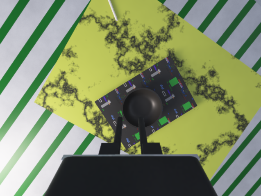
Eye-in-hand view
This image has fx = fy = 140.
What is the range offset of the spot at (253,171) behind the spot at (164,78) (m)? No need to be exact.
0.05 m
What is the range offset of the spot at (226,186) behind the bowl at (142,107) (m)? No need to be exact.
0.05 m
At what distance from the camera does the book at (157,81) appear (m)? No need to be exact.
0.27 m
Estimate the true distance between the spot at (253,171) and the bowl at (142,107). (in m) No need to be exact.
0.32 m
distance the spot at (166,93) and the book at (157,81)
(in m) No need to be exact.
0.03 m
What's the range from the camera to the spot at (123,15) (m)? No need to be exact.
0.27 m
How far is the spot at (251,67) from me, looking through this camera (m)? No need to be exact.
0.30 m
